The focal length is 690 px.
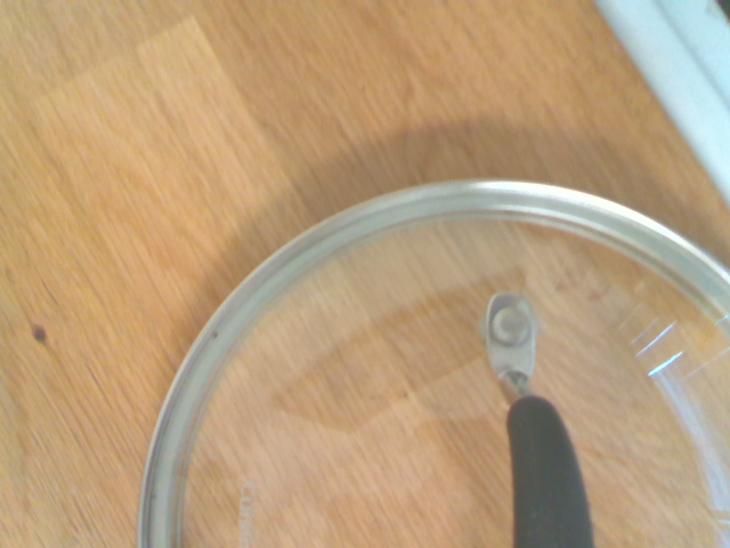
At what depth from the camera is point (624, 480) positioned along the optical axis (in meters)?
0.17

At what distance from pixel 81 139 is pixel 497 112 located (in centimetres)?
10.1

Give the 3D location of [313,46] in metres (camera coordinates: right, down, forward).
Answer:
(-0.013, -0.055, 0.171)

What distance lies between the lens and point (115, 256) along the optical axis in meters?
0.16

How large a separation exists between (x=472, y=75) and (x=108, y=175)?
0.09 m

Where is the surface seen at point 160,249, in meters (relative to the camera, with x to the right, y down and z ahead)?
(-0.049, -0.004, 0.164)

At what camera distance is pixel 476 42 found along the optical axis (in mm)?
176

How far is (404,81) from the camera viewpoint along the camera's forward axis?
17.3 centimetres

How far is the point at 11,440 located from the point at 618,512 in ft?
0.47

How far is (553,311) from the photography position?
0.17 meters

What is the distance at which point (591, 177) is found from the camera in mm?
174

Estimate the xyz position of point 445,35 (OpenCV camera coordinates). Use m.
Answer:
(0.020, -0.058, 0.175)

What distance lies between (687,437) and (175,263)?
0.435 ft

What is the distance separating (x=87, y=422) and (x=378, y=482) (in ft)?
0.23

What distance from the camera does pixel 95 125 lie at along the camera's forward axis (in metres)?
0.17

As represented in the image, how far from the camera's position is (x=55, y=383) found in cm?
16.0

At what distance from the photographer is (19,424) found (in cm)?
15.8
